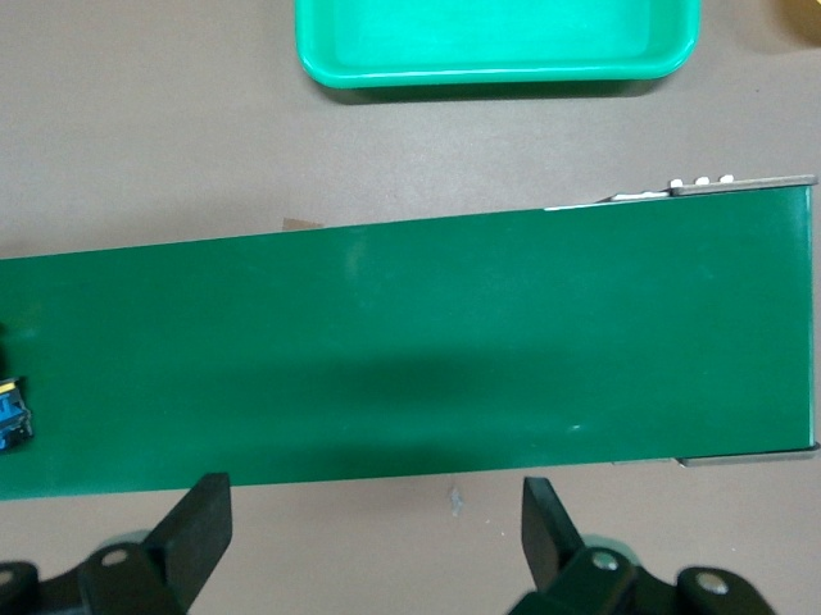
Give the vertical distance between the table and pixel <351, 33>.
Roughly 0 millimeters.
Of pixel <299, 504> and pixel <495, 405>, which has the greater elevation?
Pixel <495, 405>.
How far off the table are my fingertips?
Roughly 196 millimeters.
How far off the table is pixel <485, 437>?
Roughly 72 millimeters.
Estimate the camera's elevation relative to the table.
Roughly 353 millimeters.
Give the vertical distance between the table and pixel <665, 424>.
Roughly 71 millimeters.
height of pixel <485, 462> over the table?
Roughly 72 millimeters.
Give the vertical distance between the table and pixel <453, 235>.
Roughly 71 millimeters.
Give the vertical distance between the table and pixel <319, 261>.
Roughly 72 millimeters.
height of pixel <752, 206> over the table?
Roughly 69 millimeters.
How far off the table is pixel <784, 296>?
Roughly 68 millimeters.
